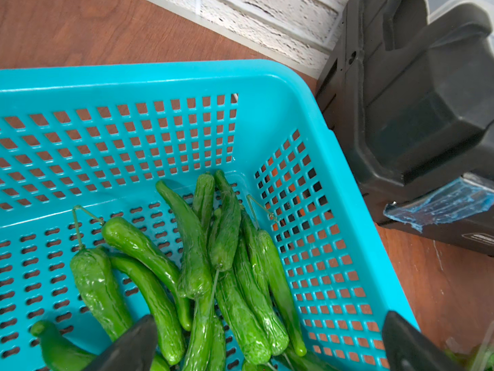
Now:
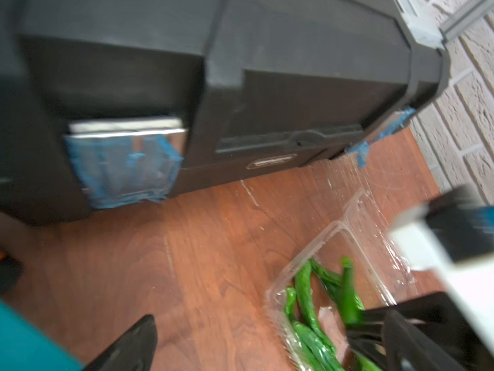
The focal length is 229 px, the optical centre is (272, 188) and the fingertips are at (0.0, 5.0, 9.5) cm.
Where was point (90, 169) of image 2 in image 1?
[439, 196]
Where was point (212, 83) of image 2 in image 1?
out of view
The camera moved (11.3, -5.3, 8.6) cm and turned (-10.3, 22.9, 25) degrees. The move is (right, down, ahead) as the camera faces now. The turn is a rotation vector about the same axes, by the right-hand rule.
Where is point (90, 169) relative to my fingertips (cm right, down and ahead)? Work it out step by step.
Same point in image 1: (439, 196)
Lens distortion: small
With the camera's turn undone = (439, 196) rotated by (10.3, -22.9, -25) degrees = (313, 114)
Disparity in x = 313 - 90 = 223 px
Pixels from centre = 313 - 272 = 41 px
Depth = (focal length × move right - pixels from centre × move ahead) / disparity = (229 × 11.3 - 41 × 8.6) / 223 = (2587.7 - 352.6) / 223 = 2235.1 / 223 = 10.0 cm
Right of the camera = (x - centre x) × depth / focal length = (90 - 272) × 10.0 / 229 = -7.9 cm
Down from the camera = (y - centre y) × depth / focal length = (169 - 188) × 10.0 / 229 = -0.8 cm
From the fingertips = (right, down, depth) - fingertips = (-7.9, -0.8, 10.0) - (0.0, 5.0, 9.5) = (-7.9, -5.8, 0.5) cm
Would closing now pinch that exact spot? no
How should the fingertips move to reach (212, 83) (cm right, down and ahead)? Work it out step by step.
Same point in image 1: out of view, so can't triangulate
Depth ≈ 9.4 cm
Right of the camera ≈ -2.5 cm
Down from the camera ≈ -4.0 cm
From the fingertips = (right, down, depth) - fingertips = (-2.5, -4.0, 9.4) - (0.0, 5.0, 9.5) = (-2.5, -9.0, -0.1) cm
Would closing now pinch that exact spot? no
